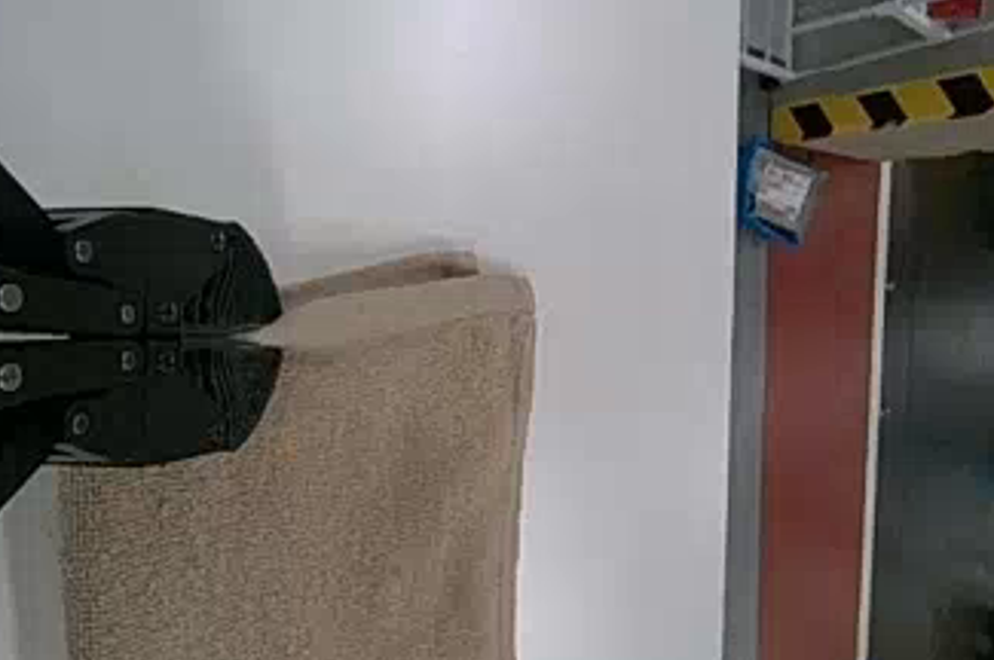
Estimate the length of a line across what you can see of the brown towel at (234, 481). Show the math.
Actual size ≈ 16.9 cm
Endpoints: (62, 481), (518, 481)
Size in pixels = 518 - 62 = 456 px
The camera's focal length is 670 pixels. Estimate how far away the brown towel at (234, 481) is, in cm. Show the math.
Depth = focal length * actual size / size in pixels = 670 * 16.9 / 456 = 24.8 cm
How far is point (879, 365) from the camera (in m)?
2.657
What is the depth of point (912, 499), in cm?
303.2
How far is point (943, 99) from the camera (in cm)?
161.2
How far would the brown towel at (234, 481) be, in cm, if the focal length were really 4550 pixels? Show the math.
Depth = focal length * actual size / size in pixels = 4550 * 16.9 / 456 = 168.6 cm
